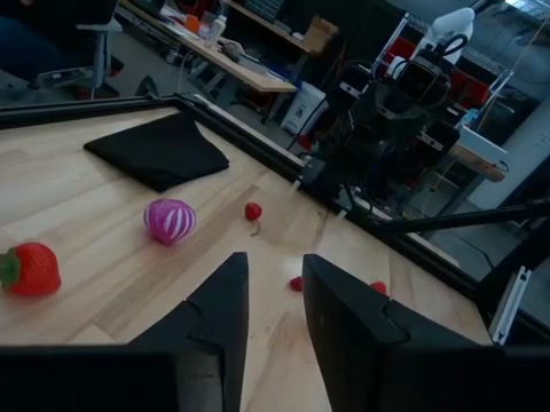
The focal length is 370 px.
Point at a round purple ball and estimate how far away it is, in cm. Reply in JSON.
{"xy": [170, 220], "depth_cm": 37.9}
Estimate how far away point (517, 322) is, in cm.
69.2
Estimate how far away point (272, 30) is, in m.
4.520
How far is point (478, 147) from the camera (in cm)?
223.3
